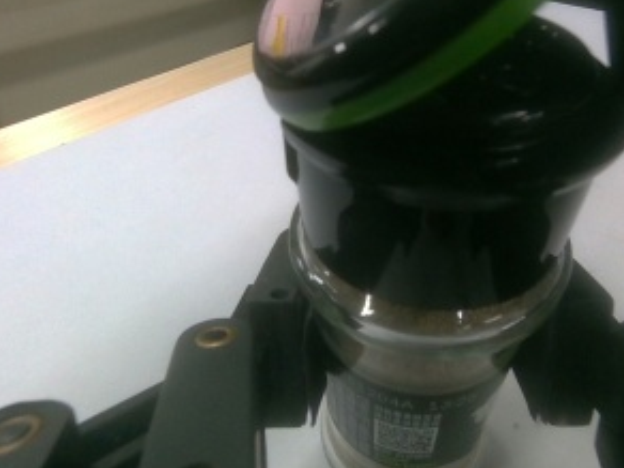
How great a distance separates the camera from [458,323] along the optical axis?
60mm

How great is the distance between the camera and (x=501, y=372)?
0.070 metres

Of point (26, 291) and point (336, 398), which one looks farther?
point (26, 291)

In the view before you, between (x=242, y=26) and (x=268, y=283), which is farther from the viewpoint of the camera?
(x=242, y=26)

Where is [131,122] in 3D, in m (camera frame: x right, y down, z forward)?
(-0.103, -0.064, 0.281)

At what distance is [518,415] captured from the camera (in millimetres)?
124

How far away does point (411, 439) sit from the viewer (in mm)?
77

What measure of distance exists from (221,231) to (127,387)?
7.2cm

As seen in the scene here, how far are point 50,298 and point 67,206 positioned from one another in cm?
5.8

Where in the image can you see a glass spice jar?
(426, 328)

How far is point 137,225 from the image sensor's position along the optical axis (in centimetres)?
20.8

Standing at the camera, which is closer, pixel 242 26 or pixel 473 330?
pixel 473 330

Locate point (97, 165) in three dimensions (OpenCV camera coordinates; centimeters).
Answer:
(-10.8, -3.5, 24.8)

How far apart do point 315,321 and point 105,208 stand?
0.563ft

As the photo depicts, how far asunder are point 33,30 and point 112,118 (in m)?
1.097

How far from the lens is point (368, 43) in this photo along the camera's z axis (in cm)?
4.3

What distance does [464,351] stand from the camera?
0.062 meters

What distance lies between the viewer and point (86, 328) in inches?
6.60
